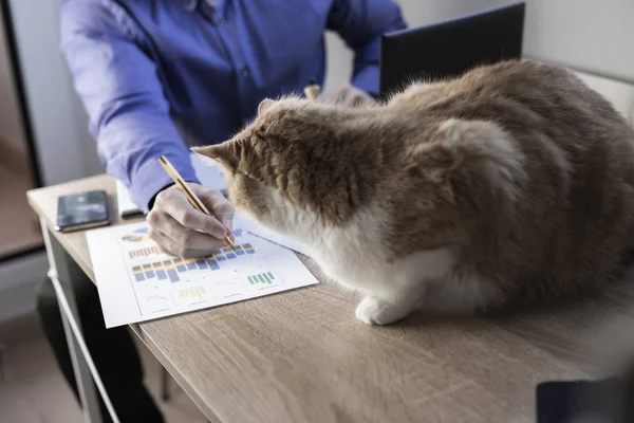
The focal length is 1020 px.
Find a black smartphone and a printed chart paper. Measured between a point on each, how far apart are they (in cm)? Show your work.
Black smartphone: at (82, 210), depth ≈ 124.5 cm
Printed chart paper: at (184, 279), depth ≈ 109.0 cm
Difference in the image plane ≈ 16.2 cm
Depth difference = 124.5 - 109.0 = 15.5 cm
Total distance = √(difference in the image plane² + depth difference²) = √(16.2² + 15.5²) = 22.4 cm
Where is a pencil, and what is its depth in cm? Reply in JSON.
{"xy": [187, 191], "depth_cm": 115.2}
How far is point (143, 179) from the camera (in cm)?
120.3
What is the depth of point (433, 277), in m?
0.971
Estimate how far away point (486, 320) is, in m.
0.987
